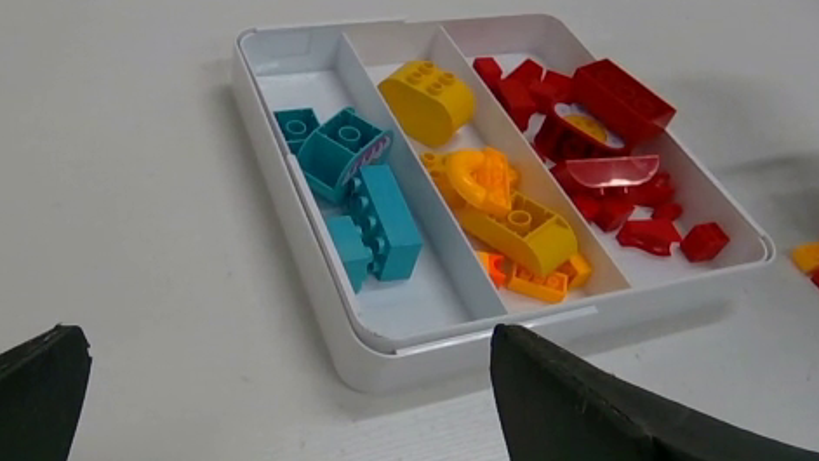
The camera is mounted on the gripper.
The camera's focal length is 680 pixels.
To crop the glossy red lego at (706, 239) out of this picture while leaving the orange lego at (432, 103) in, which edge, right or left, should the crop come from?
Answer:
right
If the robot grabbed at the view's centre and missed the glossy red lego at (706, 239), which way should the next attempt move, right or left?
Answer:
right
